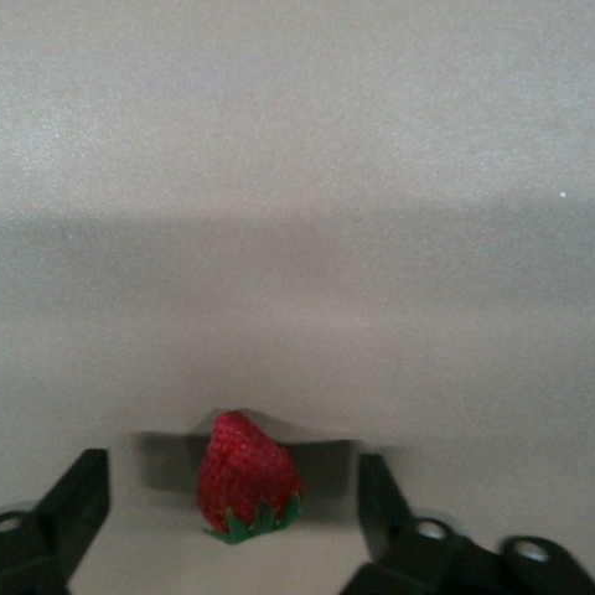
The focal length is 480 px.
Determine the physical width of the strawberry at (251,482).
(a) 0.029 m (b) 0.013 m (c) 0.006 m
a
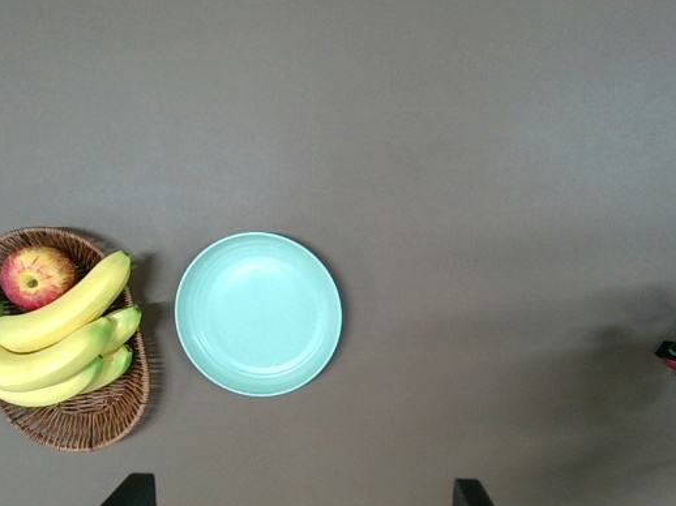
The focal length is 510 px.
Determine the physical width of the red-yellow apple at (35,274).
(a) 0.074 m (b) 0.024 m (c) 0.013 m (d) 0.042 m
a
